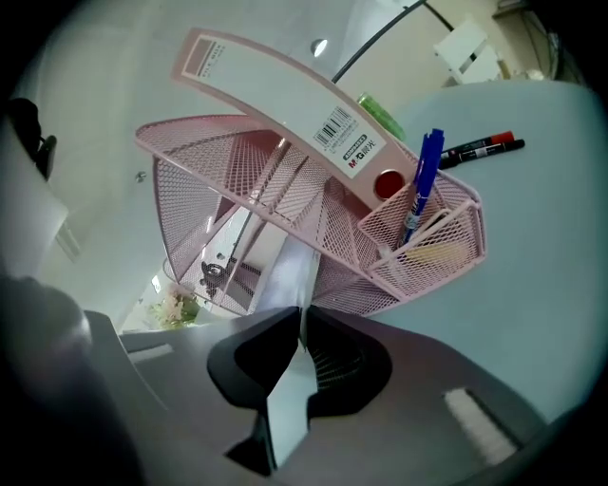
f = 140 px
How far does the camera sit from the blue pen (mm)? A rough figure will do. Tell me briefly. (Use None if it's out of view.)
Depth: 88 millimeters.
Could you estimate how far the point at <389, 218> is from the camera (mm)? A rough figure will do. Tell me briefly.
Depth: 130 millimeters.
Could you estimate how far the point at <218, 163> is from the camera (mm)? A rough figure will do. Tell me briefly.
Estimated at 79 millimeters.
